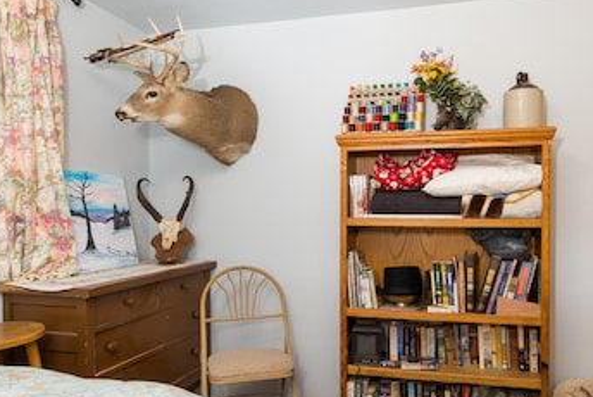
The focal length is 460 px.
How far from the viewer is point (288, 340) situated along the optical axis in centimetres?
255

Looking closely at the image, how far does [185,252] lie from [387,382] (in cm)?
144

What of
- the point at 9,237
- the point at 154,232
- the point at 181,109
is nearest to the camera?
the point at 9,237

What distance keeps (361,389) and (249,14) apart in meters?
2.13

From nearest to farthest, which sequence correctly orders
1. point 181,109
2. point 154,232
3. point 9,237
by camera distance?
point 9,237, point 181,109, point 154,232

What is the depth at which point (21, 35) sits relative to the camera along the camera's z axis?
2182mm

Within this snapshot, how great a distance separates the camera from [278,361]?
7.57ft

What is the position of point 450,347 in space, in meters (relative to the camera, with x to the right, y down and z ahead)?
(0.81, 0.78, 2.27)

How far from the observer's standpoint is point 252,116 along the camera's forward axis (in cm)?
278

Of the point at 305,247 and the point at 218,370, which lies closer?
the point at 218,370

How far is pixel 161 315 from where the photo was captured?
7.93 ft

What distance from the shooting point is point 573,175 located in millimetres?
2191

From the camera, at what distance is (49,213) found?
2.22 meters

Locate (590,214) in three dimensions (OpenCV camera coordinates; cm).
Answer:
(149, 8, 216)

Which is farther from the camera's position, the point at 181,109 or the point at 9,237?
the point at 181,109

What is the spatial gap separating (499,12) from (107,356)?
2502 millimetres

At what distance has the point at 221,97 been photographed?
2.75 metres

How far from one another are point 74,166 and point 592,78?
104 inches

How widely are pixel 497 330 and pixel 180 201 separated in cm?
200

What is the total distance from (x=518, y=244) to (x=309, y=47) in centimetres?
158

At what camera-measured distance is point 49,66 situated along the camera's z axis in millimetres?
2289

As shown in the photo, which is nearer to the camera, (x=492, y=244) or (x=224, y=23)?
(x=492, y=244)

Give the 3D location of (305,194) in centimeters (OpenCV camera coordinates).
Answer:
(7, -2, 268)
